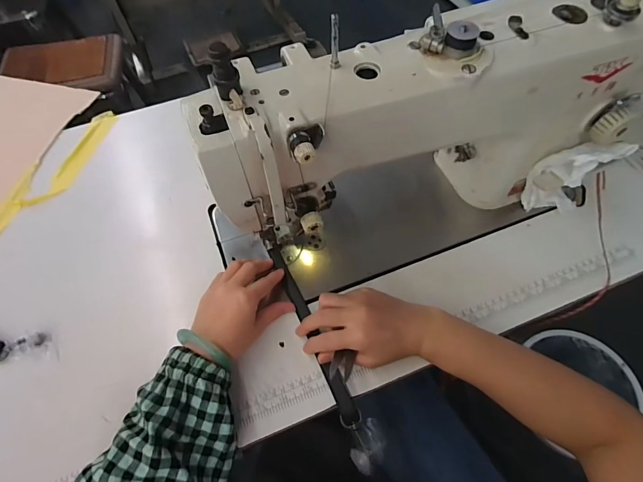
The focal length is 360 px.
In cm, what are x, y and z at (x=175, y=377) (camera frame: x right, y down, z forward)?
(-13.6, 12.7, 33.8)

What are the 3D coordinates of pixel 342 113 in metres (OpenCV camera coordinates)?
(0.016, -0.098, 0.279)

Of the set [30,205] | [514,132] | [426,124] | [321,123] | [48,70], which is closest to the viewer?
[321,123]

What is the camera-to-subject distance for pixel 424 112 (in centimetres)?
30.2

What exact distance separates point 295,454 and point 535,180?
21.83 inches

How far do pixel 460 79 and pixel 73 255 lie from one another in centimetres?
51.2

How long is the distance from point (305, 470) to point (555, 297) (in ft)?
1.539

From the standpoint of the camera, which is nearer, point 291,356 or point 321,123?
point 321,123

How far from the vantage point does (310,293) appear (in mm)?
441

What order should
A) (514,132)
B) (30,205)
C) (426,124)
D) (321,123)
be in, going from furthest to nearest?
(30,205) → (514,132) → (426,124) → (321,123)

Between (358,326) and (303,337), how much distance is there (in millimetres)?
79

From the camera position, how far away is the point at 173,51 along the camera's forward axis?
1935 mm

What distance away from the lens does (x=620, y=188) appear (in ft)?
1.629

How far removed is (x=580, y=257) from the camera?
0.450 m

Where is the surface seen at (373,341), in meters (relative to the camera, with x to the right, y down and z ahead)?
(0.051, 0.100, 0.361)

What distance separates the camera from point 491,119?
330mm

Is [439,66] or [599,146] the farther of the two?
[599,146]

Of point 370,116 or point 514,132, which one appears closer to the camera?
point 370,116

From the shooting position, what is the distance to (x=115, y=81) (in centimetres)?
106.0

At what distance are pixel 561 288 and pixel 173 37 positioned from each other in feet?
6.921

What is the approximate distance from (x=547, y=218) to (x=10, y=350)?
2.168ft

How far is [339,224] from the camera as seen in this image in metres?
0.485

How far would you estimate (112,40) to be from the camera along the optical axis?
1.081m
